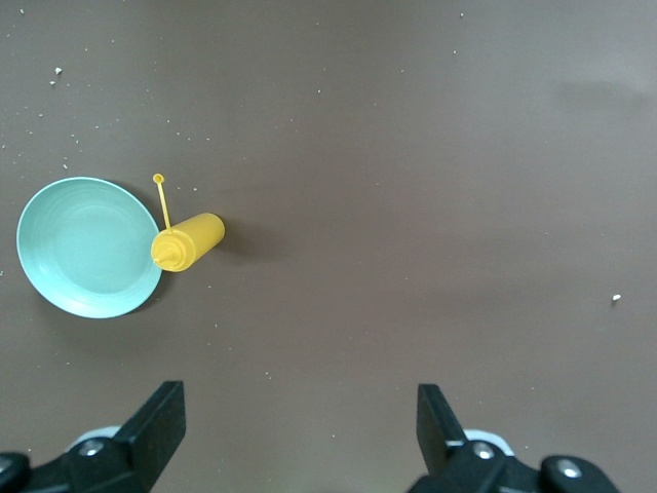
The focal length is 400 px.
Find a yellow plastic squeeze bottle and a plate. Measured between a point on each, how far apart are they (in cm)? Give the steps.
Yellow plastic squeeze bottle: pixel (179, 245), depth ≈ 41.7 cm
Plate: pixel (85, 235), depth ≈ 55.6 cm
Gap across the image ≈ 18.7 cm
Depth gap = 55.6 - 41.7 = 13.9 cm
Straight-line distance = √(gap across the image² + depth gap²) = √(18.7² + 13.9²) = 23.3 cm
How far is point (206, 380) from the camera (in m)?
0.612
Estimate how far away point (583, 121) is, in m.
0.542
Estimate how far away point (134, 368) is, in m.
0.606
